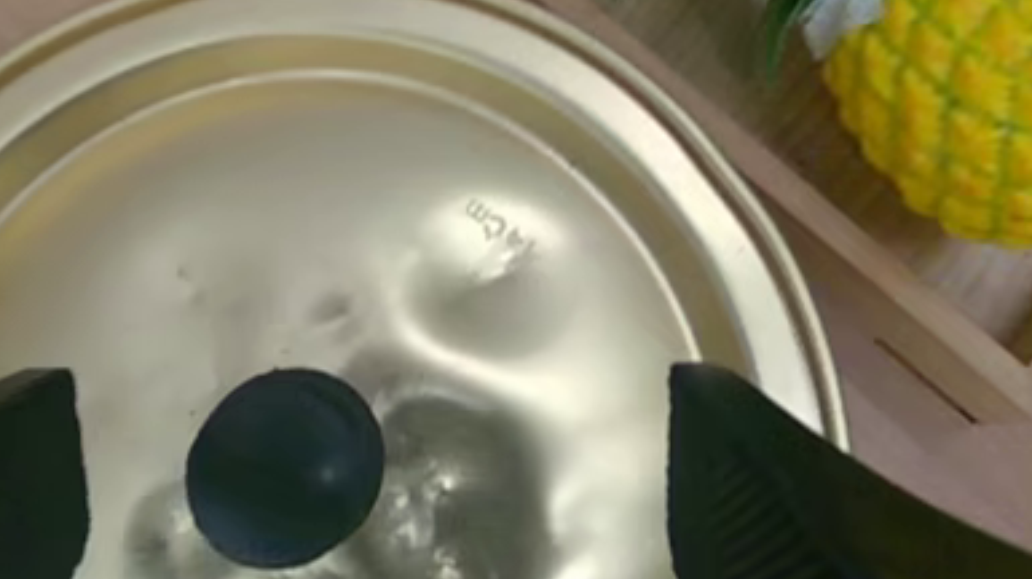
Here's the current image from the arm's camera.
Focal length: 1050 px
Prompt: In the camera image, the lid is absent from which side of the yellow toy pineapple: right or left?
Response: right

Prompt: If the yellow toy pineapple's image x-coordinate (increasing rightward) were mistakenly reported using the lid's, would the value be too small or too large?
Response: too small

